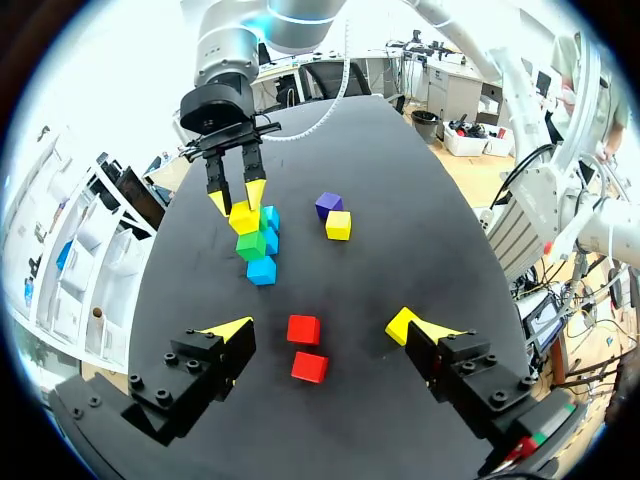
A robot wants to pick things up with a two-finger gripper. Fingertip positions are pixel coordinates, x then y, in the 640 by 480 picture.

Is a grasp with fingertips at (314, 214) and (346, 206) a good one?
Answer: Yes

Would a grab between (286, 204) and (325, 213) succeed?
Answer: No

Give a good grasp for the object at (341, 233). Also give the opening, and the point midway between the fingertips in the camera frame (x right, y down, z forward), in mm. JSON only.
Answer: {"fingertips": [[315, 228], [357, 214]], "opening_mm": 68, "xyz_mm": [11, -36, 320]}

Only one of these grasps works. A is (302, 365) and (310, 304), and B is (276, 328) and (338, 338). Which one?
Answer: B

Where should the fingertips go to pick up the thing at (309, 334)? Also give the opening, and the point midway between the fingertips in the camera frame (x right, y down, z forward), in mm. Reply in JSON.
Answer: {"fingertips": [[285, 329], [328, 334]], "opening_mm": 53, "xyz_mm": [-27, 105, 236]}

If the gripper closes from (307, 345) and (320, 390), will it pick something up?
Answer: No

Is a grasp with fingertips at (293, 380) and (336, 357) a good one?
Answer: Yes

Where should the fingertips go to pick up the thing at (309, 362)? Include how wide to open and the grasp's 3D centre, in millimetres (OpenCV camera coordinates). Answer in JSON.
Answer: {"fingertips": [[291, 361], [335, 372]], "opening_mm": 54, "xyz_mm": [-19, 141, 211]}

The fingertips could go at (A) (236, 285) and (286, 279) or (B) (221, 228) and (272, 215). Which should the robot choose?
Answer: B

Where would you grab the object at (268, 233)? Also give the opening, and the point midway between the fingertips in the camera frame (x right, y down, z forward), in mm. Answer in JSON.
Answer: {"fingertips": [[232, 260], [279, 258]], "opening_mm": 74, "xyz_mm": [-101, 20, 271]}

